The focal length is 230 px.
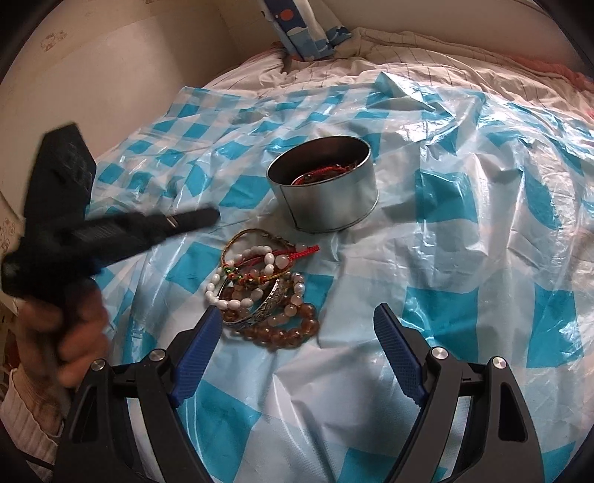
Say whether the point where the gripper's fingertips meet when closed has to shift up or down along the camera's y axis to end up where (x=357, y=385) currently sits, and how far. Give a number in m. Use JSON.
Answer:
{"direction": "down", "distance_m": 0.036}

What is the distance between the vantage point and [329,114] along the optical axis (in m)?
0.37

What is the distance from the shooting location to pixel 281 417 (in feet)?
0.32

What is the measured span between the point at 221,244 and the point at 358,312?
14.9cm

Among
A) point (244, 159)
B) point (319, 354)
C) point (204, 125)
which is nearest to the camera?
point (319, 354)

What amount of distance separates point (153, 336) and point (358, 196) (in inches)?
8.35

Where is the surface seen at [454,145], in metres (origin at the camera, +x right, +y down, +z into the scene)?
(0.179, -0.120, 0.197)

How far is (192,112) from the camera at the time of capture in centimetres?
53.8

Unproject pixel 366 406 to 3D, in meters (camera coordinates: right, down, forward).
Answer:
(0.034, 0.080, 0.092)

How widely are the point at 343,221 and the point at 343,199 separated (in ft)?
0.07

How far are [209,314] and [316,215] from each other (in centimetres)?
11.8

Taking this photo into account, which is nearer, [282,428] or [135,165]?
[282,428]

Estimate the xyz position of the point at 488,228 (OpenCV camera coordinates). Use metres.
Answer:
(0.143, -0.016, 0.128)

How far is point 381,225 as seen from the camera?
0.581 feet

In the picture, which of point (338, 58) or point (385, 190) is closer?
point (385, 190)

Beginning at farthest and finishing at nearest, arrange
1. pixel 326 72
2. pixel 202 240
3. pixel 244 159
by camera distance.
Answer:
pixel 326 72, pixel 244 159, pixel 202 240

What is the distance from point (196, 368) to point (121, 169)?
1.731 ft

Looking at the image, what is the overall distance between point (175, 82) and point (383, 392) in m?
1.17

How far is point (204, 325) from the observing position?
9.5cm

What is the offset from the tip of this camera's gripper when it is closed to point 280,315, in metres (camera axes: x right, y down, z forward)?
(-0.013, 0.009, 0.024)

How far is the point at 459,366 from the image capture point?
0.06 meters

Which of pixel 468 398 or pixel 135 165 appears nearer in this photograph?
pixel 468 398

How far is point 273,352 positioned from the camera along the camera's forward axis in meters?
0.14

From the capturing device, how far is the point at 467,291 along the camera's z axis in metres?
0.12

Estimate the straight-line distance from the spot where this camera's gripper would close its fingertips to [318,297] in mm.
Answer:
34

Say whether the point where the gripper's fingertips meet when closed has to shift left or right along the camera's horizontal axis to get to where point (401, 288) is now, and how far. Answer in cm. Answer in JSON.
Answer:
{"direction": "right", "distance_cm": 6.8}

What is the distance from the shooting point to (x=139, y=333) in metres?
0.16
